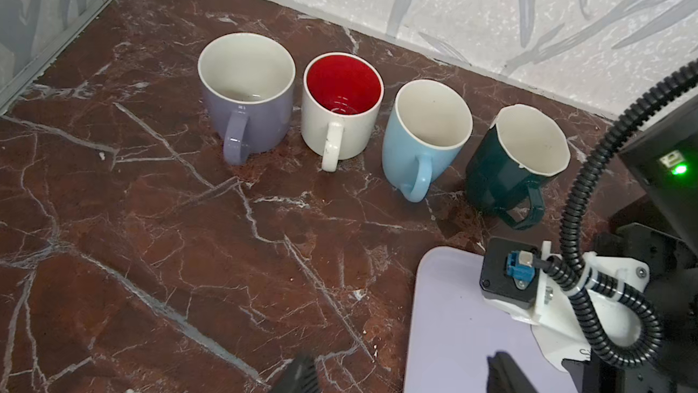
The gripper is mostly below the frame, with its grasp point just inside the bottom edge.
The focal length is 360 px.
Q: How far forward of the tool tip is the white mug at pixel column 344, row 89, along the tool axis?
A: 36 cm
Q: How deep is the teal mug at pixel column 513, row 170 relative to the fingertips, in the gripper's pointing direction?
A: 25 cm
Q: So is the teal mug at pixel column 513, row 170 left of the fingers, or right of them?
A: right
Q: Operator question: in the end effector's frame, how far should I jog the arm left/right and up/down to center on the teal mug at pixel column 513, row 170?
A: 11 cm to the right / 7 cm down
